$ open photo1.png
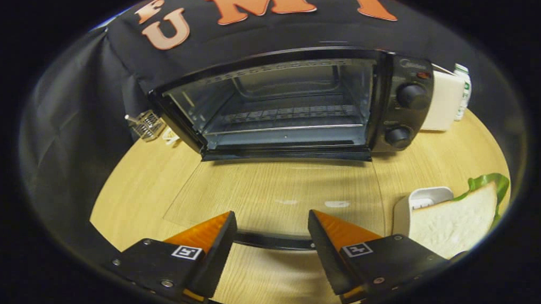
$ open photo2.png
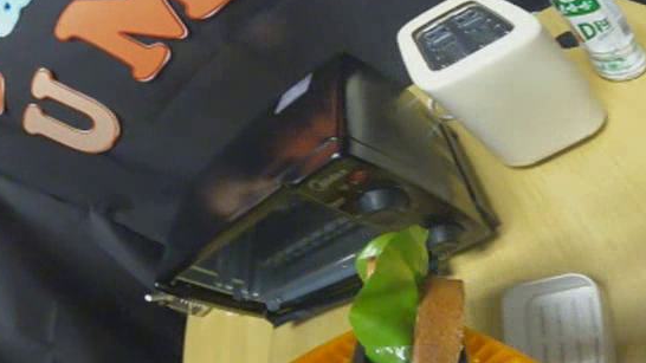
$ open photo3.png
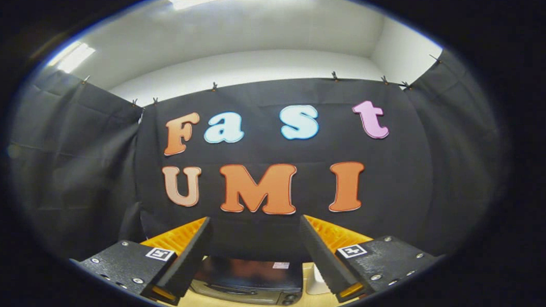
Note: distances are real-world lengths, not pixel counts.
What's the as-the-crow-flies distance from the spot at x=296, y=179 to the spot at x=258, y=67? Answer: roughly 1535 mm
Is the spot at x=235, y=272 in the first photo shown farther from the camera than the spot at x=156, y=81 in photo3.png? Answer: nope
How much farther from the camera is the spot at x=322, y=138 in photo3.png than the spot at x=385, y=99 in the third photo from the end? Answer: 587 mm
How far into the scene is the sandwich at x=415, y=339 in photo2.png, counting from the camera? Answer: roughly 108 mm
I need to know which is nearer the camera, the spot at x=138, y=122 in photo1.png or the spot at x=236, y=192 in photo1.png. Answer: the spot at x=236, y=192 in photo1.png
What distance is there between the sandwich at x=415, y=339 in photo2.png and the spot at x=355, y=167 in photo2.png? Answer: roughly 170 mm
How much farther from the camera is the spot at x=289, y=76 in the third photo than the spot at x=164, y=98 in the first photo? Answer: 1394 mm
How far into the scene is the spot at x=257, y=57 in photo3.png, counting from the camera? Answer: roughly 1679 mm
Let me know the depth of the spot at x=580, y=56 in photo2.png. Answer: roughly 383 mm
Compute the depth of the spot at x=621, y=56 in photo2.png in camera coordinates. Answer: roughly 292 mm
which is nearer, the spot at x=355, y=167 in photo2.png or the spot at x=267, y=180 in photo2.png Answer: the spot at x=355, y=167 in photo2.png
